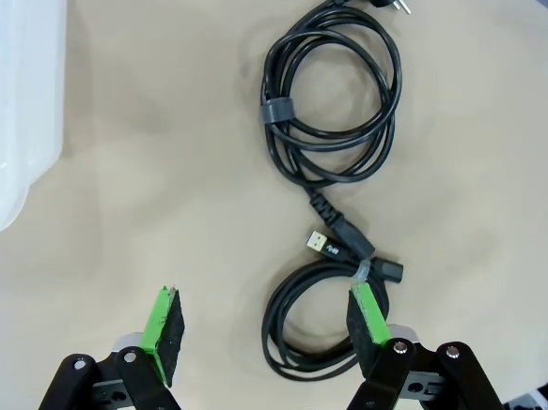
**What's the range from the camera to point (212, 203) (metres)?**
0.253

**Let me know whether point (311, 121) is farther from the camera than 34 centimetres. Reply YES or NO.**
NO

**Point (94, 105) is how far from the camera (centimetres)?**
21.8

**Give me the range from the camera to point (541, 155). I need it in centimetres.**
29.7

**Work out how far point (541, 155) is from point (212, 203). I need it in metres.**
0.355

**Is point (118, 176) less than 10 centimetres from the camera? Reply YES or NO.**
NO

